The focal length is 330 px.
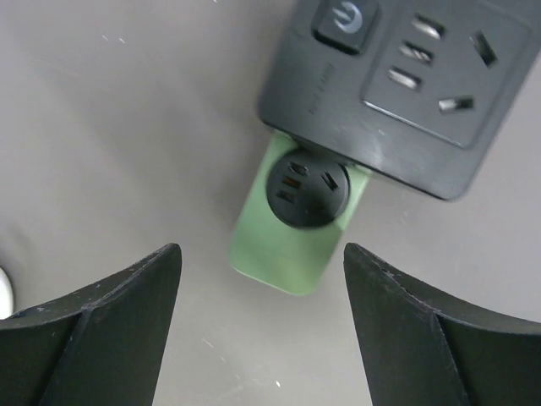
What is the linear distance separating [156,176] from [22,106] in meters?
0.079

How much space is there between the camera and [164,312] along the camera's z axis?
0.405 feet

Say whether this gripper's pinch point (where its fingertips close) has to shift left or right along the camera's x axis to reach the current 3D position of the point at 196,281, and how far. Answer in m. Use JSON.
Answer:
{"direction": "left", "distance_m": 0.038}

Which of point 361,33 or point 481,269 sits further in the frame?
point 481,269

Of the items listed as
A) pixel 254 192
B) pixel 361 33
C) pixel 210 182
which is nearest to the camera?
pixel 361 33

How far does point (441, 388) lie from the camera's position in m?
0.068

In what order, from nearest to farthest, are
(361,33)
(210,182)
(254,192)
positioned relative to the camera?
(361,33)
(254,192)
(210,182)

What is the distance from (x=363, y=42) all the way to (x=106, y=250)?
0.549 ft

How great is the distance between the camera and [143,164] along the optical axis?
0.175 meters

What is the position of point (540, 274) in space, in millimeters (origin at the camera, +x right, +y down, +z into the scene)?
(147, 37, 178)

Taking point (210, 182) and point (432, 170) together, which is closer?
point (432, 170)

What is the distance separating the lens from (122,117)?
0.171m

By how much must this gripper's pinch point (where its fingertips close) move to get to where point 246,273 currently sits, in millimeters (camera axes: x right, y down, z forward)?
(-8, 11, 6)

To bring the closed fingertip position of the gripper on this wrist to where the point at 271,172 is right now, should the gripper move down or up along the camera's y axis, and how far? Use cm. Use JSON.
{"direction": "up", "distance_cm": 3.5}

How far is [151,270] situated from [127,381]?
3.3 cm

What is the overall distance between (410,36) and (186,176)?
12.6cm

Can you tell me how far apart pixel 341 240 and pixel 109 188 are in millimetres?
128

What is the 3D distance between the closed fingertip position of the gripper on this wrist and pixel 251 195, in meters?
0.025

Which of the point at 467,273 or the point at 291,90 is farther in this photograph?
the point at 467,273

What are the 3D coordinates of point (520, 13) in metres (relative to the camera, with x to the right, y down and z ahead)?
(0.059, -0.046, 0.078)

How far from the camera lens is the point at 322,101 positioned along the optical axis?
8.1 cm

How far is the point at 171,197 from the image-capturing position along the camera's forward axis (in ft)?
0.582

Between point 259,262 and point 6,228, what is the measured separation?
0.147 metres

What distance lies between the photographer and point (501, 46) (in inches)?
3.09

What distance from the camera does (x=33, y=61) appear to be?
0.553 feet

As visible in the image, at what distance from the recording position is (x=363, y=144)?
8.2cm

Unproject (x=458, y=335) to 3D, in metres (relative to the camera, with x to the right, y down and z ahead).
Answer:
(0.035, 0.024, 0.062)
